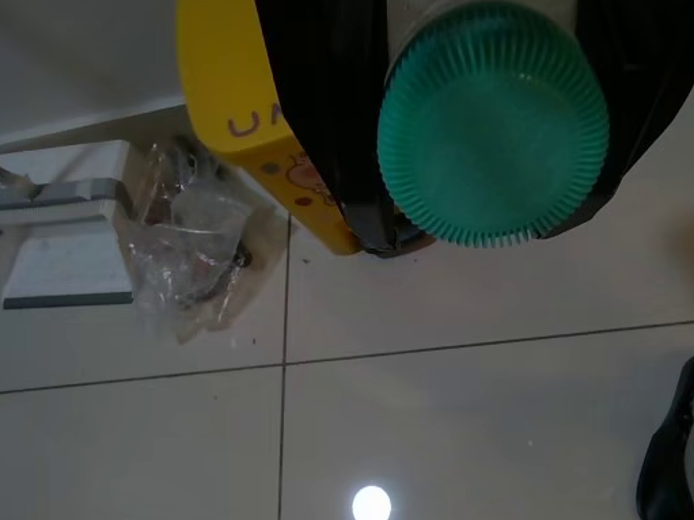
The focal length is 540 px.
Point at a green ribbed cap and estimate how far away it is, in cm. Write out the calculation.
Position in the image: (493, 122)
Endpoints: (379, 122), (609, 122)
Span in the image = 609 - 379 = 230 px
Real span ~ 2.9 cm
Distance from the camera = focal length * real span / span in the image = 540 * 2.9 / 230 = 6.8 cm
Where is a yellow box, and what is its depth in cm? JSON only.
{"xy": [230, 99], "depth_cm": 42.5}
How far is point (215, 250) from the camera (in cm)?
65.0
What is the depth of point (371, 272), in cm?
63.8
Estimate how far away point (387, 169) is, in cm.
7.1
